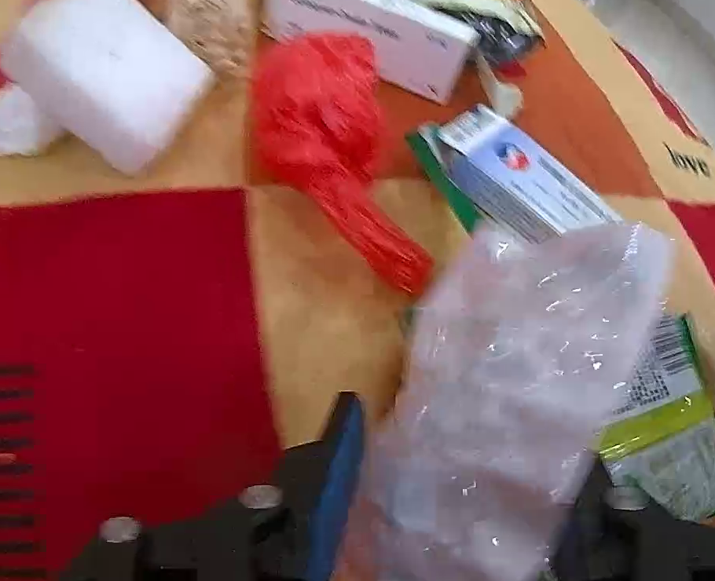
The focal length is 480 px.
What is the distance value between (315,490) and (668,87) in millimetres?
2246

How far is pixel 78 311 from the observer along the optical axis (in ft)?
0.513

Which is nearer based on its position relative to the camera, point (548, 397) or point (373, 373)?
point (548, 397)

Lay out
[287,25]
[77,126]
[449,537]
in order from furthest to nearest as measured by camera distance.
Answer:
[287,25]
[77,126]
[449,537]

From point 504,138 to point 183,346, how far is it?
175 mm

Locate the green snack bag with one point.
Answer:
(665,432)

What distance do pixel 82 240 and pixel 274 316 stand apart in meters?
0.086

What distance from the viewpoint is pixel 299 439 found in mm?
151

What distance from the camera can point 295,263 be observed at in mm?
186

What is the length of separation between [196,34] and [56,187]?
0.098 metres

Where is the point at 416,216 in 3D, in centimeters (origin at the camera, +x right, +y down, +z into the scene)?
(2.6, -3.3, 21.1)

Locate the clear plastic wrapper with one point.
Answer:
(504,416)

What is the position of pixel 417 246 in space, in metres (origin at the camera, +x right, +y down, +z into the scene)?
(0.023, -0.017, 0.183)

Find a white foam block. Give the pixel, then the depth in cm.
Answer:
(104,71), 15.9 cm

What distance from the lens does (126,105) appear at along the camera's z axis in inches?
6.57

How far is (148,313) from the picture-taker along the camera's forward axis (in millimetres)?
163

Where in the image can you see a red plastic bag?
(324,118)

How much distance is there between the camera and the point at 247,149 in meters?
0.212

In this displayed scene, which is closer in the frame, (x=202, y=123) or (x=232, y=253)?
(x=232, y=253)

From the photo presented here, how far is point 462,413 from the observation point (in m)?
0.095

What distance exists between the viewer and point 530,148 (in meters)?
0.226
